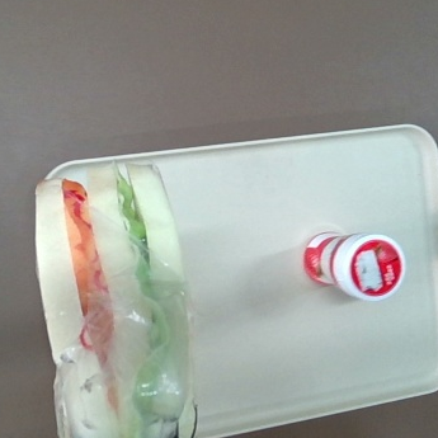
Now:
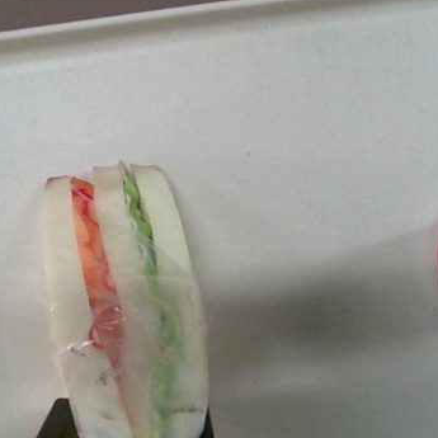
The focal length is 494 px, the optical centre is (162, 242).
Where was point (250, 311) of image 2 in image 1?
[219, 284]
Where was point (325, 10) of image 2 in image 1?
[255, 147]
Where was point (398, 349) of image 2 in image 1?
[284, 302]
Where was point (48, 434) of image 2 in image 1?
on the gripper
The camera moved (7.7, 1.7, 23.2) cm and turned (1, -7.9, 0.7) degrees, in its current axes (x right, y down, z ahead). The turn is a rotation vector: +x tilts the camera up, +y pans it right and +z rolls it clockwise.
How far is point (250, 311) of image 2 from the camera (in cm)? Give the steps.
Match in image 1: (219, 284)
Lens distortion: small
With the camera's turn undone = (219, 284) rotated by (-1, 7.9, -0.7) degrees = (290, 293)
Parallax in x = 290 - 250 = 40 px
Pixels from centre = 290 - 162 = 128 px
Depth = (focal length * move right - pixels from centre * move ahead) / parallax = (494 * 7.7 - 128 * 23.2) / 40 = (3803.8 - 2969.6) / 40 = 834.2 / 40 = 20.9 cm
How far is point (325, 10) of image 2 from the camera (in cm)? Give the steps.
Match in image 1: (255, 147)
Lens distortion: small
With the camera's turn undone = (255, 147) rotated by (-1, 7.9, -0.7) degrees = (326, 151)
Parallax in y = 151 - 10 = 141 px
Pixels from centre = 151 - 242 = -91 px
Depth = (focal length * move down - pixels from centre * move ahead) / parallax = (494 * 1.7 - (-91) * 23.2) / 141 = (839.8 - (-2111.2)) / 141 = 2951 / 141 = 20.9 cm
